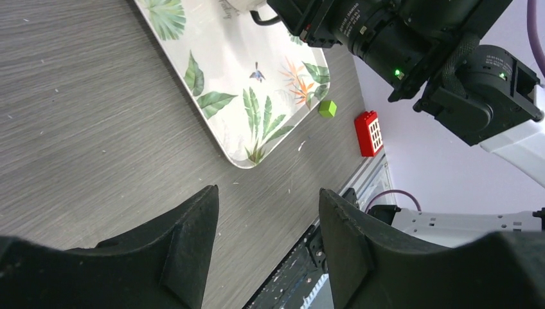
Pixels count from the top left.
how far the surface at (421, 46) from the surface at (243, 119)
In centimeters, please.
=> 25.2 cm.
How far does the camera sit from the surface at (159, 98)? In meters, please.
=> 0.334 m.
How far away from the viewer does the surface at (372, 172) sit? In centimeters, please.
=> 73.5 cm.
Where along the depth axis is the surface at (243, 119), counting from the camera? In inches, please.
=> 16.5 in.
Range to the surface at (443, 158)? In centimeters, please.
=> 69.3 cm.
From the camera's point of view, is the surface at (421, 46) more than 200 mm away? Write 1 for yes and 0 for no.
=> 1
